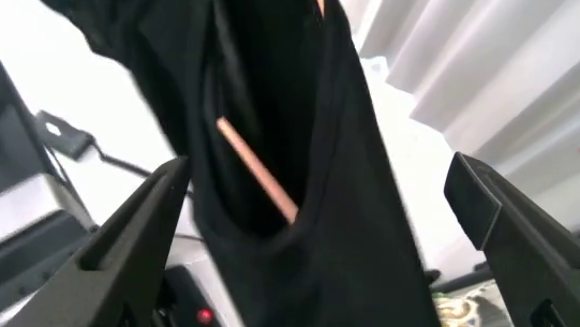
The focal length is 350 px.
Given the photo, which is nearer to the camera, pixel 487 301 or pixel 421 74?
pixel 487 301

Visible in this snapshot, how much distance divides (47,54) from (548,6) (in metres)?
1.550

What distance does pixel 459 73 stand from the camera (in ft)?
3.748

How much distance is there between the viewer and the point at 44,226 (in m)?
0.359

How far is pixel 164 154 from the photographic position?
115.8 cm

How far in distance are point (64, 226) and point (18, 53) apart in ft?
3.929

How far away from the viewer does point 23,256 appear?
1.158ft

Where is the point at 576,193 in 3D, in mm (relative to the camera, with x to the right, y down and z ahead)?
(825, 87, 975)

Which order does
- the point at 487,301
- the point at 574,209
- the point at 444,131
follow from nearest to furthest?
the point at 487,301, the point at 574,209, the point at 444,131

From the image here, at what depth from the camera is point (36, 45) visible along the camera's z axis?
1.241 metres

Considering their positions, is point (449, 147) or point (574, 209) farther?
point (449, 147)

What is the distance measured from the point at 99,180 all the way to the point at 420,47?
1.167 metres

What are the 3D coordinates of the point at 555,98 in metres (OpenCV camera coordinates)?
(0.720, -0.177, 0.924)

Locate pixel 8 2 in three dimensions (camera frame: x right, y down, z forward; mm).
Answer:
(-1056, -603, 1304)

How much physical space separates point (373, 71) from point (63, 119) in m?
1.155

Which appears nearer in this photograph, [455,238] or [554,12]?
[554,12]

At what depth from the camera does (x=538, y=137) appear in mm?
1011

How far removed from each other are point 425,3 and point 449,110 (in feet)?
1.231

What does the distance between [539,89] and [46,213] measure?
1.144 meters

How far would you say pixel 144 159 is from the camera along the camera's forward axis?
44.67 inches

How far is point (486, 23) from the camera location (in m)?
1.001

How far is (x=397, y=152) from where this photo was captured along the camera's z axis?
1305 millimetres

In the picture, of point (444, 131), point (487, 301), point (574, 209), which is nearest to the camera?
point (487, 301)
